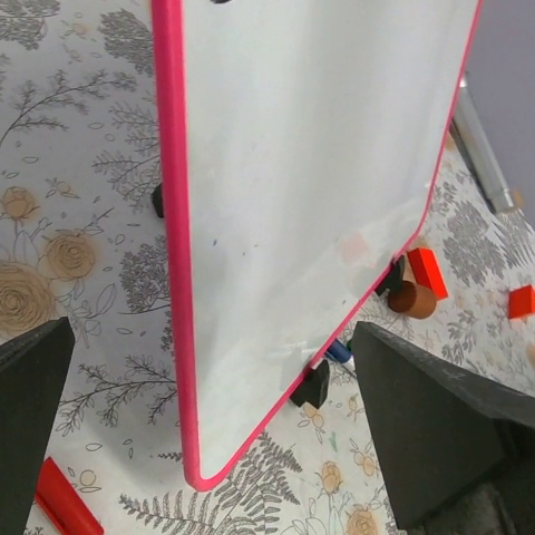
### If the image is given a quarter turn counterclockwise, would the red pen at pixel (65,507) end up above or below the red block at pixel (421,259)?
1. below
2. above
1. below

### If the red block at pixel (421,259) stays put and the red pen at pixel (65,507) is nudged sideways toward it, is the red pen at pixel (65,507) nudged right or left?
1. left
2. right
2. right

